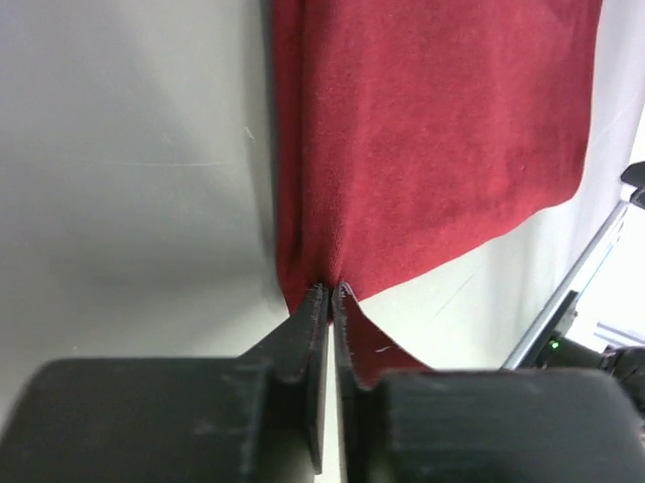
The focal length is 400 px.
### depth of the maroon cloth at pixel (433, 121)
16.0 cm

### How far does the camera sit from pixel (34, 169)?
8.7 cm

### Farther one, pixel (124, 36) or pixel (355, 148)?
Pixel (355, 148)

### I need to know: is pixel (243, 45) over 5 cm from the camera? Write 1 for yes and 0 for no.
1

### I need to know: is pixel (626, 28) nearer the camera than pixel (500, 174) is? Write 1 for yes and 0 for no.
0

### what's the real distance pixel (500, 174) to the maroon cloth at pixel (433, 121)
7.1 cm

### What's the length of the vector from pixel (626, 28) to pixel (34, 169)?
45.3 cm

